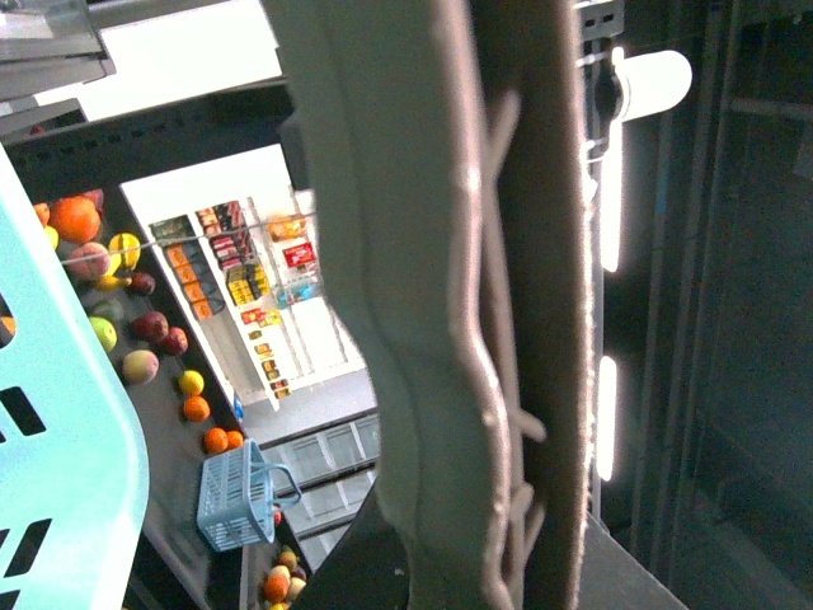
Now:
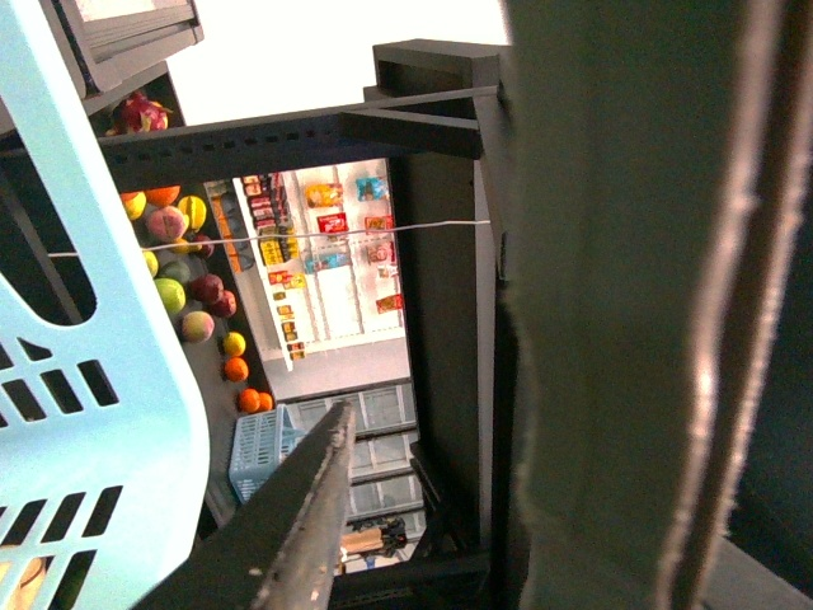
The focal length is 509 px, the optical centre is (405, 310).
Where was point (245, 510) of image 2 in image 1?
on the gripper
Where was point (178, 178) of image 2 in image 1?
[43, 189]
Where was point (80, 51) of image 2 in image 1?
out of view
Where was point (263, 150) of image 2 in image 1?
[133, 147]
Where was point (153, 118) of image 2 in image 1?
hidden
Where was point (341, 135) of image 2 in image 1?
[216, 121]
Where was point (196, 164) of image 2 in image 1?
[60, 171]
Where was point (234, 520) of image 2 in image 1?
on the gripper
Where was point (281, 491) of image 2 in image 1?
on the gripper
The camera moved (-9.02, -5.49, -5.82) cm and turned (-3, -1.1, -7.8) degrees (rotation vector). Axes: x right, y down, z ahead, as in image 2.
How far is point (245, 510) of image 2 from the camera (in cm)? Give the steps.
In image 1: it moves with the camera, so can't triangulate
Estimated depth ≈ 7.1 cm
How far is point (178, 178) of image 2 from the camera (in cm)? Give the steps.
In image 1: (43, 189)
Lens distortion: small
Without the rotation = (43, 189) rotated by (3, 1.1, 7.8) degrees = (73, 114)
Shift in x = 73 - 178 = -105 px
Pixels from centre = 73 - 405 = -332 px
Depth = (focal length · move right - pixels from centre · move ahead) / shift = (509 · (-9.02) - (-332) · (-5.82)) / (-105) = (-4591.18 - 1932.24) / (-105) = -6523.42 / (-105) = 62.1 cm
